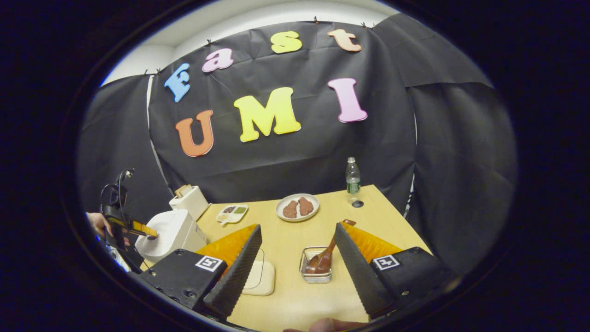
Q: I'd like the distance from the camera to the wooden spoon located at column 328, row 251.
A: around 29.5 cm
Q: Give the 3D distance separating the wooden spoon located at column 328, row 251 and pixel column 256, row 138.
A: around 73.2 cm
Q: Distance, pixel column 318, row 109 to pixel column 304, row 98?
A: around 11.0 cm
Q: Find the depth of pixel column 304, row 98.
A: around 74.0 cm
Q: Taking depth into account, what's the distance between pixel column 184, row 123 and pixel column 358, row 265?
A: around 112.4 cm
